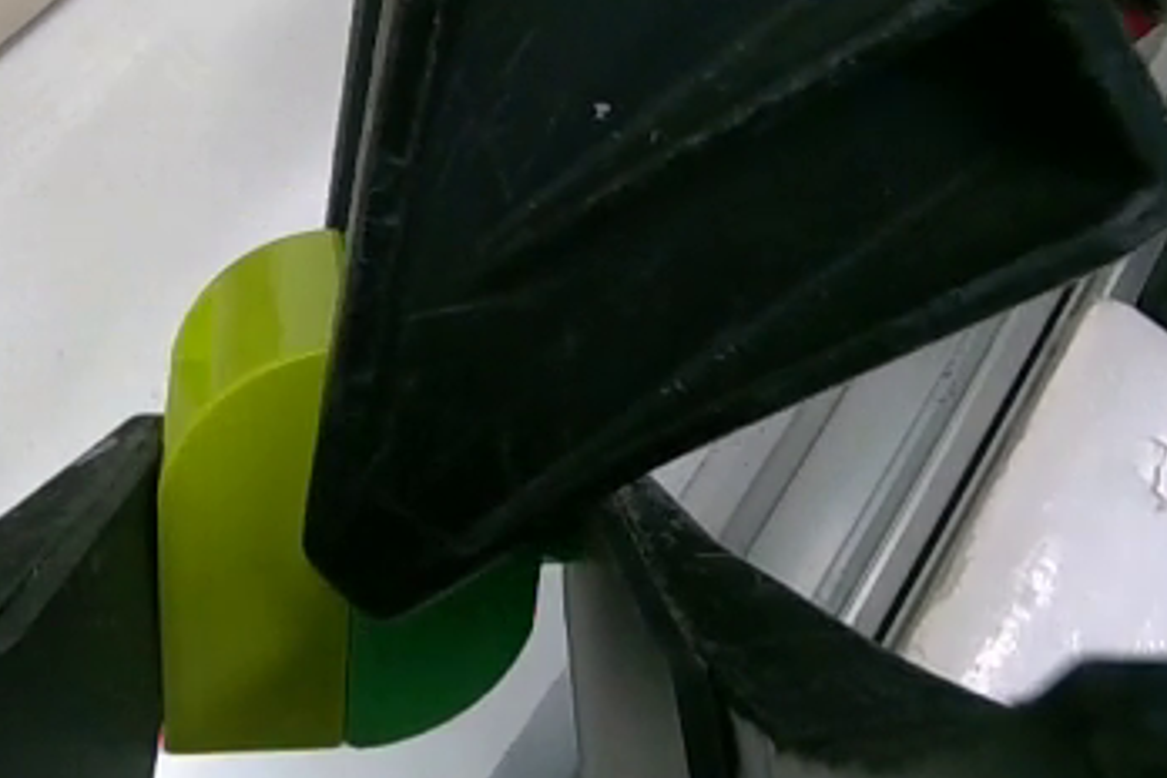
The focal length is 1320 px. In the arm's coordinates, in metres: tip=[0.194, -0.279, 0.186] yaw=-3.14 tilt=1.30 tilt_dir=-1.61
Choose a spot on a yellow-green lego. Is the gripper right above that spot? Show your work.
Yellow-green lego: pixel (243, 508)
Going straight down, the gripper lands at: (372, 464)
Offset right in the picture ~ -0.015 m
Offset up in the picture ~ -0.010 m
Picture right, in the arm's axes = (cos(yaw), sin(yaw)) = (cos(-3.14), sin(-3.14)) = (-1.000, -0.002)
Picture up, in the arm's axes = (-sin(yaw), cos(yaw)) = (0.002, -1.000)
Move = offset right * picture right + offset up * picture up = -0.015 * (-1.000, -0.002) + (-0.010) * (0.002, -1.000) = (0.015, 0.010) m
Target = tip + move = (0.194, -0.279) + (0.015, 0.010) = (0.209, -0.269) m
Length of the move = sqrt(0.015**2 + 0.010**2) = 0.018 m
Lined up (within 0.02 m)? 0.018 < 0.02, so yes
